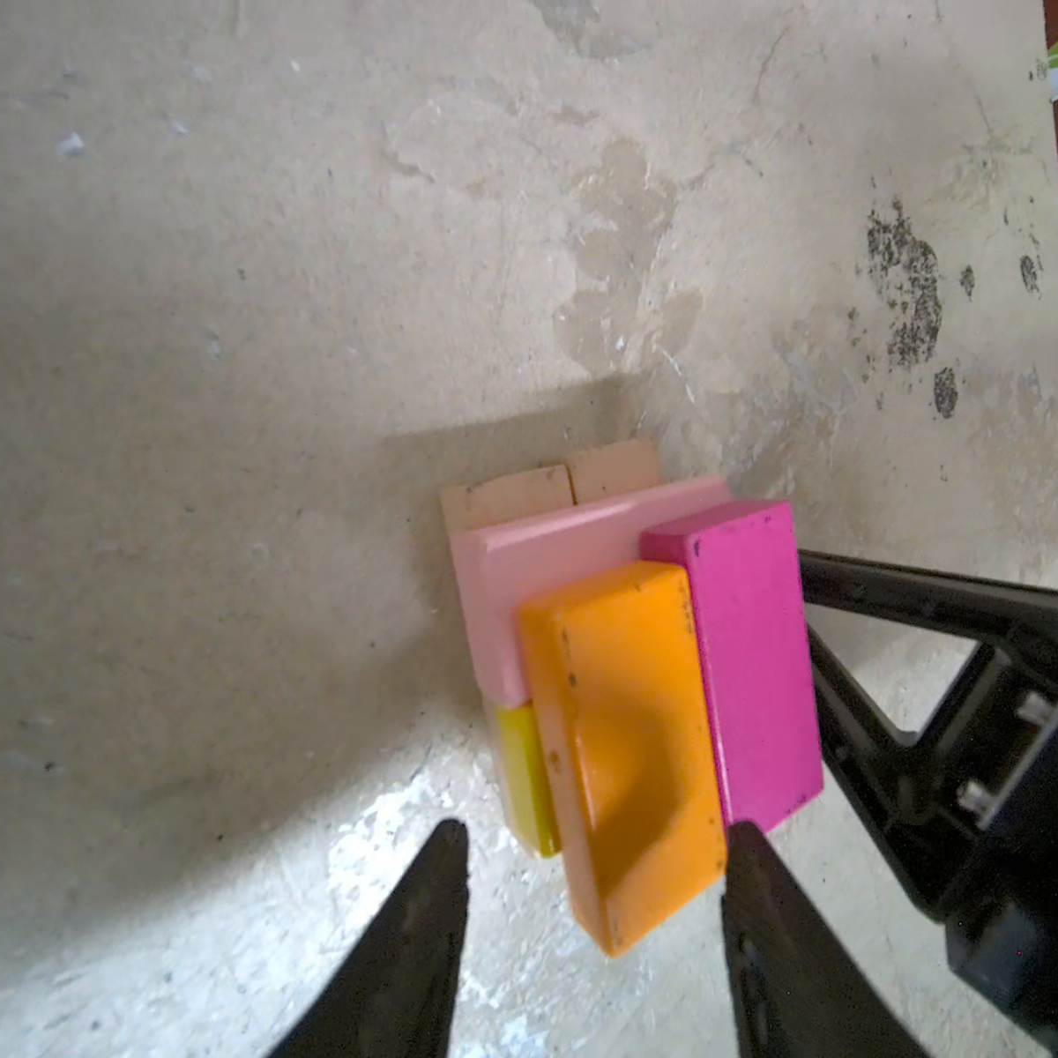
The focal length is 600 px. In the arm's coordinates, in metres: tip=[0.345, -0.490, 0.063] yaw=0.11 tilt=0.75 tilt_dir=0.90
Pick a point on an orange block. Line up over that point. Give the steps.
Orange block: at (608, 633)
Where the gripper would land: (577, 854)
Offset right in the image ~ 0.003 m
Offset up in the image ~ 0.034 m
Image right, in the arm's axes = (cos(yaw), sin(yaw)) = (cos(0.11), sin(0.11)) = (0.994, 0.110)
Image up, in the arm's axes = (-sin(yaw), cos(yaw)) = (-0.110, 0.994)
Move = offset right * image right + offset up * image up = 0.003 * (0.994, 0.110) + 0.034 * (-0.110, 0.994) = (-0.001, 0.034) m
New position = tip + move = (0.345, -0.490) + (-0.001, 0.034) = (0.344, -0.456) m
Length of the move = sqrt((-0.001)**2 + 0.034**2) = 0.034 m
Lined up before the move (within 0.02 m)? 0.034 >= 0.02, so no
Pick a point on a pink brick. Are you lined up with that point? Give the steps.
Pink brick: at (732, 545)
Where the gripper would land: (577, 854)
Offset right in the image ~ 0.030 m
Offset up in the image ~ 0.047 m
Image right, in the arm's axes = (cos(yaw), sin(yaw)) = (cos(0.11), sin(0.11)) = (0.994, 0.110)
Image up, in the arm's axes = (-sin(yaw), cos(yaw)) = (-0.110, 0.994)
Move = offset right * image right + offset up * image up = 0.030 * (0.994, 0.110) + 0.047 * (-0.110, 0.994) = (0.025, 0.050) m
New position = tip + move = (0.345, -0.490) + (0.025, 0.050) = (0.370, -0.440) m
Length of the move = sqrt(0.025**2 + 0.050**2) = 0.056 m
Lined up (within 0.02 m)? 0.056 >= 0.02, so no
